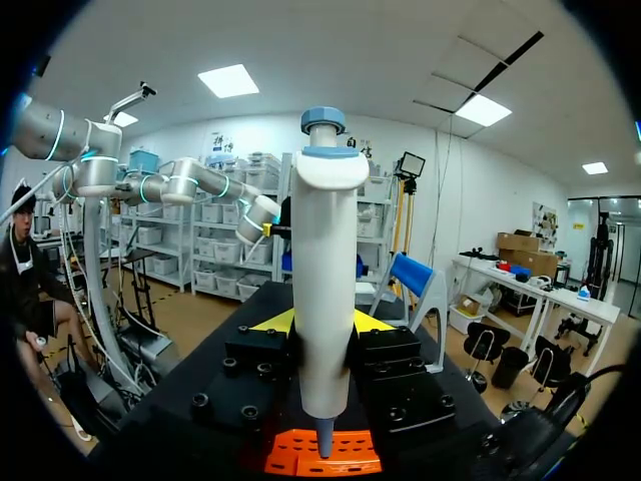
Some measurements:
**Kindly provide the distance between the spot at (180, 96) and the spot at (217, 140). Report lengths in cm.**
98 centimetres or so.

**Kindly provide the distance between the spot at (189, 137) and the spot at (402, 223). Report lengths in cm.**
359 centimetres or so.

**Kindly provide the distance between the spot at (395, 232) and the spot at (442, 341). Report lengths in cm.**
172 centimetres or so.

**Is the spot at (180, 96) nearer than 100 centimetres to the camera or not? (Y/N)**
N.

